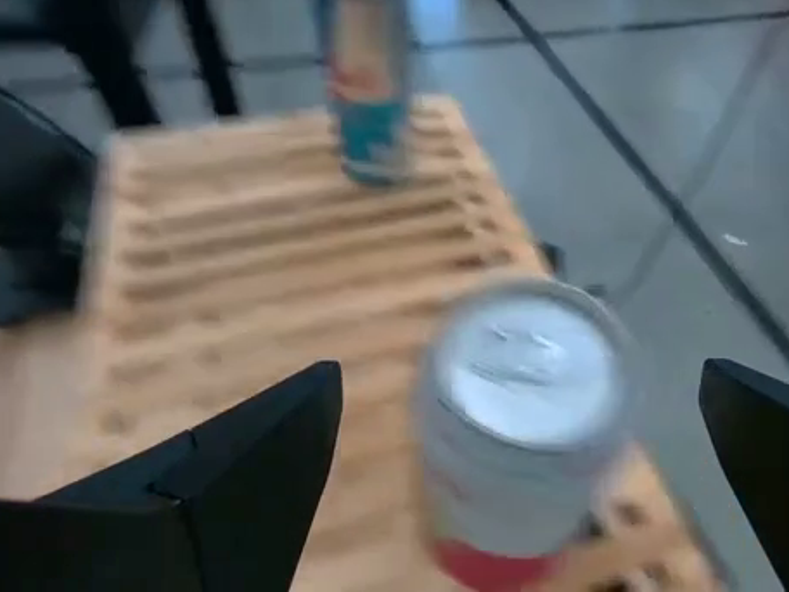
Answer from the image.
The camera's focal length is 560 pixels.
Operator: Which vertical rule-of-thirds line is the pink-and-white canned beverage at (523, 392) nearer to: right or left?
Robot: Right
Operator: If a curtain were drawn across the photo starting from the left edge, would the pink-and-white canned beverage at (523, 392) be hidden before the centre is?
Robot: No
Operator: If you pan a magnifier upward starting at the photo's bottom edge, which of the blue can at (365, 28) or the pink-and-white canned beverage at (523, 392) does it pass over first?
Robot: The pink-and-white canned beverage
